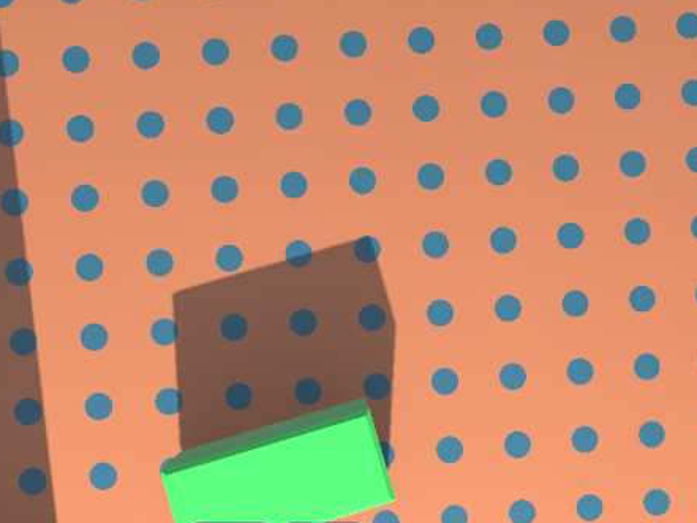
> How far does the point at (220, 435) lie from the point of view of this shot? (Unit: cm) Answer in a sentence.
I'd estimate 25.5 cm.
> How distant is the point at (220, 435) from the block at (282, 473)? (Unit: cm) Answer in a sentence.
My estimate is 3.6 cm.
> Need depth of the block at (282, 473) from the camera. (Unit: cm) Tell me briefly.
Maybe 22.3 cm.
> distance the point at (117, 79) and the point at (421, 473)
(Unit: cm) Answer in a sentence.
I get 13.0 cm.
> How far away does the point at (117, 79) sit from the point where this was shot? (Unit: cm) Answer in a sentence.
That's 25.8 cm.
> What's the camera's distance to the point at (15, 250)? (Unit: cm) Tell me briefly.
About 25.6 cm.
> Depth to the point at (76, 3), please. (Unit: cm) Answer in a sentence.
The depth is 25.9 cm.
